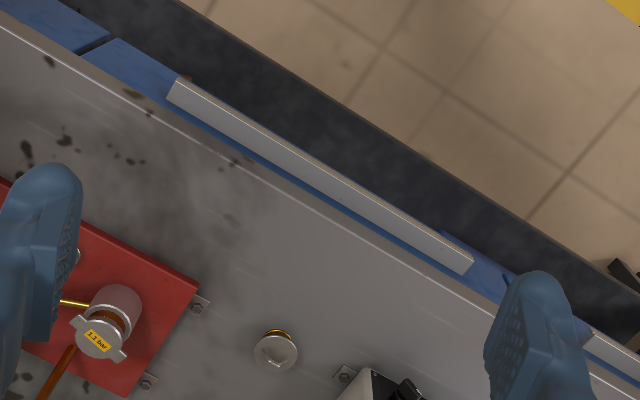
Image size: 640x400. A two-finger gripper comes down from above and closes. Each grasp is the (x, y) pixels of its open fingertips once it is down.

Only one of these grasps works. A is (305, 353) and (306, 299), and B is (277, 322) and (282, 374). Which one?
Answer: B

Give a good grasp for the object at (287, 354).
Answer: [[246, 345], [306, 352]]

